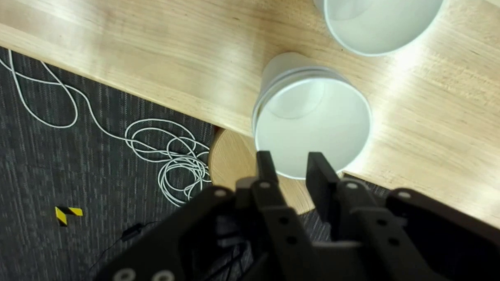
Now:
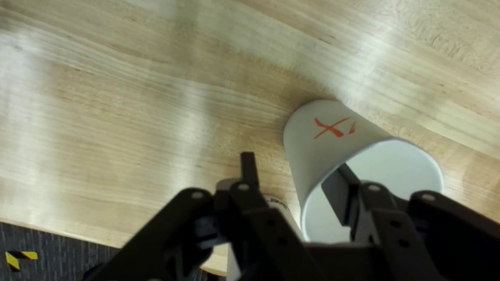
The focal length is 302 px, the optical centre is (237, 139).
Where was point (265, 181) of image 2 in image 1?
[295, 38]
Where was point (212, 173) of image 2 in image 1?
[248, 26]
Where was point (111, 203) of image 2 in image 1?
[161, 56]
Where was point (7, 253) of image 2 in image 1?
[56, 208]
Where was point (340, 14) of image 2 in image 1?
out of view
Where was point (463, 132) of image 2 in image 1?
out of view
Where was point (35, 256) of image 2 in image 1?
[80, 213]
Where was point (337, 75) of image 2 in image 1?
out of view
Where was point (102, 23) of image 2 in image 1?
out of view
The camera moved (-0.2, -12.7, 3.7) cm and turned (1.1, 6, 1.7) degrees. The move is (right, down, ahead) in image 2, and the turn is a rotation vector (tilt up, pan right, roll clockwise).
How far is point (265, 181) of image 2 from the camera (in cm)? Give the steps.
Match in image 1: (295, 38)
Lens distortion: small
Without the rotation = (295, 38) rotated by (-1.1, -6, -1.7) degrees = (260, 45)
Parallax in y = 45 - 181 = -136 px
Pixels from centre = 45 - 139 = -94 px
Depth = (focal length * move down - pixels from centre * move ahead) / parallax = (302 * (-12.7) - (-94) * 3.7) / (-136) = (-3835.4 - (-347.8)) / (-136) = -3487.6 / (-136) = 25.6 cm
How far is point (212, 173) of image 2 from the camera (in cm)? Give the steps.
Match in image 1: (248, 26)
Lens distortion: small
Without the rotation = (248, 26) rotated by (-1.1, -6, -1.7) degrees = (213, 33)
Parallax in y = 33 - 173 = -140 px
Pixels from centre = 33 - 139 = -106 px
Depth = (focal length * move down - pixels from centre * move ahead) / parallax = (302 * (-12.7) - (-106) * 3.7) / (-140) = (-3835.4 - (-392.2)) / (-140) = -3443.2 / (-140) = 24.6 cm
